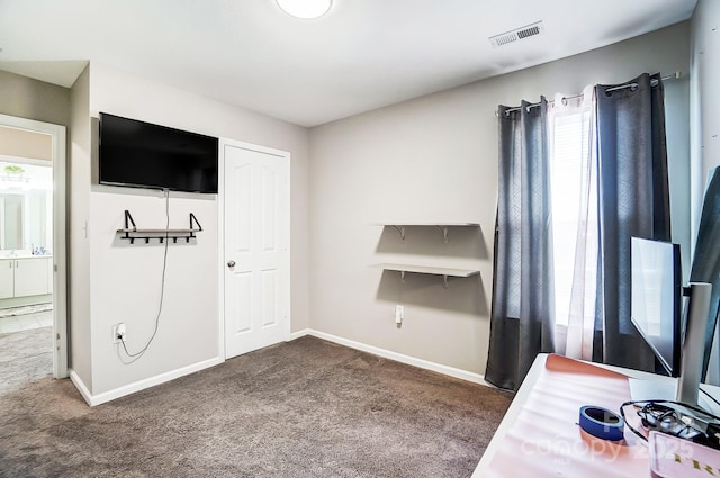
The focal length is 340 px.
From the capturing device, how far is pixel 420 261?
3.19 m

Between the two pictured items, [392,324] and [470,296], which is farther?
[392,324]

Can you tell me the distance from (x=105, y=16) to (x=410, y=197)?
2.49 metres

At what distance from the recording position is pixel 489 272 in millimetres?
2760

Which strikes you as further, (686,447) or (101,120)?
(101,120)

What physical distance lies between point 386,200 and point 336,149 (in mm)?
924

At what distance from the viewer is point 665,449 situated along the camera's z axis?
0.82 meters

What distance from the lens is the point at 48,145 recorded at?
168 inches

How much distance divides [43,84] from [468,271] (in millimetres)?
3815

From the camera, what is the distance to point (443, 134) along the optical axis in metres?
2.99

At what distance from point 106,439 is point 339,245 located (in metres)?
2.49

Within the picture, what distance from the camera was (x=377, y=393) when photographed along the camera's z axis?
2.68m

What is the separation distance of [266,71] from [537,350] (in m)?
2.89

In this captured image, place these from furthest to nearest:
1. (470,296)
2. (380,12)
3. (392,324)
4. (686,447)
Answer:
1. (392,324)
2. (470,296)
3. (380,12)
4. (686,447)

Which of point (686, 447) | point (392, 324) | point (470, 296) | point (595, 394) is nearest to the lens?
point (686, 447)

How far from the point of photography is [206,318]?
3154 millimetres

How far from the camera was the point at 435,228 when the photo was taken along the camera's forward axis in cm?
308

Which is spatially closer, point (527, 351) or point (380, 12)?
point (380, 12)

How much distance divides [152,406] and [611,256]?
3.26 meters

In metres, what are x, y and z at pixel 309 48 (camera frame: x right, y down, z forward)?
(-0.34, -1.28, 2.29)

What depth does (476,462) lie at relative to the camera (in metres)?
1.87

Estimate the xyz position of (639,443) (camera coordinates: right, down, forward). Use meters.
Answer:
(0.75, 0.55, 0.91)

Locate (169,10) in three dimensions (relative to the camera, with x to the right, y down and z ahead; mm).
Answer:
(-1076, -1288, 1919)
